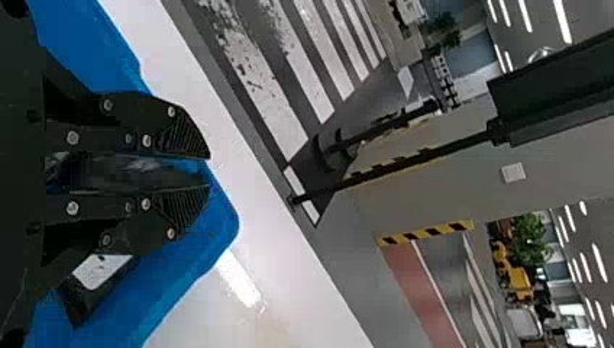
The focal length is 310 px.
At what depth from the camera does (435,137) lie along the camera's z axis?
243.5cm

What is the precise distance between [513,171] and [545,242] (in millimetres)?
8215

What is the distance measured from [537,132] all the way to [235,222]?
155.1 centimetres

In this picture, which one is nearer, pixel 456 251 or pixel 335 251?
pixel 335 251

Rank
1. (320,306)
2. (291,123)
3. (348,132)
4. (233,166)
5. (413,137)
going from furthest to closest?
(348,132), (413,137), (291,123), (320,306), (233,166)

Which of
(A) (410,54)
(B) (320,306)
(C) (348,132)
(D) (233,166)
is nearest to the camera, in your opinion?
(D) (233,166)

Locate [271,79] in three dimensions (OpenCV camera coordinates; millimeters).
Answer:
(-251, -657, 2193)

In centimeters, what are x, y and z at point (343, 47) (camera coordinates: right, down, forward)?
(45.3, -155.9, 387.4)

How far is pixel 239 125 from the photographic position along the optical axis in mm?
1755

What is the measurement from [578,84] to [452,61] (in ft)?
39.770

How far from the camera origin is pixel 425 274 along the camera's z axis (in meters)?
3.693

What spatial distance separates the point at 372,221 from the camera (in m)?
2.681

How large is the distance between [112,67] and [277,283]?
371 millimetres

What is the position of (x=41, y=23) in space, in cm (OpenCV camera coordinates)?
(-25.8, -14.4, 30.1)

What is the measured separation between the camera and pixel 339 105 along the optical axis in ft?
10.327

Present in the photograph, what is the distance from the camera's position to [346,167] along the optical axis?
2.799 metres

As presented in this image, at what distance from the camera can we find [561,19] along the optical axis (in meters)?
4.952

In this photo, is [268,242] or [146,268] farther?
[268,242]

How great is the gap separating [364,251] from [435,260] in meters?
2.192

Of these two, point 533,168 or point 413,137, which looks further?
point 413,137

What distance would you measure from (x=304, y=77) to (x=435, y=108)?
43.30 inches

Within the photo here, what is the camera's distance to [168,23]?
0.481 metres

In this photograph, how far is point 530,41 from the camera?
668.1 centimetres
